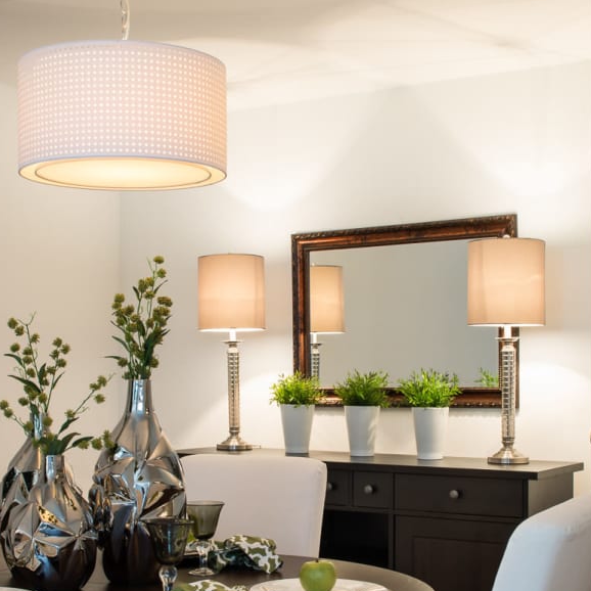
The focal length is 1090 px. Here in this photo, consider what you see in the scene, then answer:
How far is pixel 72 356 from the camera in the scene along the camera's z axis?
4710 millimetres

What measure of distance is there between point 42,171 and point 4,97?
218cm

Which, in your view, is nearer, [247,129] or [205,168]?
[205,168]

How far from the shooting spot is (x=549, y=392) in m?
4.04

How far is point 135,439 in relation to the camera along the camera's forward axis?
7.67 feet

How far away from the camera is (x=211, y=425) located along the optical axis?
4797mm

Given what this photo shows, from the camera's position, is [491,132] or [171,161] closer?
[171,161]

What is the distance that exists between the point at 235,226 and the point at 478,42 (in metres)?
1.43

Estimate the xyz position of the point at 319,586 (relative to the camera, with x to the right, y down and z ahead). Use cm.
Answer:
(5, 55, 203)

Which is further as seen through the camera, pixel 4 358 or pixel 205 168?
pixel 4 358

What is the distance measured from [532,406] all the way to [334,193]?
1209 millimetres

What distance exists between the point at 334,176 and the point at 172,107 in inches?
94.7

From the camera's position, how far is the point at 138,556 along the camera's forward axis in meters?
2.25

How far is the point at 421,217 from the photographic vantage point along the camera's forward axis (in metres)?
4.33

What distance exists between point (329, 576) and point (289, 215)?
2.76 m

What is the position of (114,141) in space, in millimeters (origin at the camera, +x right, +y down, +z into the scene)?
(-350, -296, 2138)

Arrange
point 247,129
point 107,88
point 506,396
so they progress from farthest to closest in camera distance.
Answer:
point 247,129 > point 506,396 > point 107,88

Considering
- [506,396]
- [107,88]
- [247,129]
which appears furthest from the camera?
[247,129]

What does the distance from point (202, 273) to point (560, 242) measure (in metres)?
1.42

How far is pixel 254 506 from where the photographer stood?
3.04 metres

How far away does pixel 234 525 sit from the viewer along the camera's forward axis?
10.0 ft

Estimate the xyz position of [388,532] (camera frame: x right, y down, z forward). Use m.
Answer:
(0.34, 0.86, 3.88)

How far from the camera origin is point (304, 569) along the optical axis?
6.73 ft
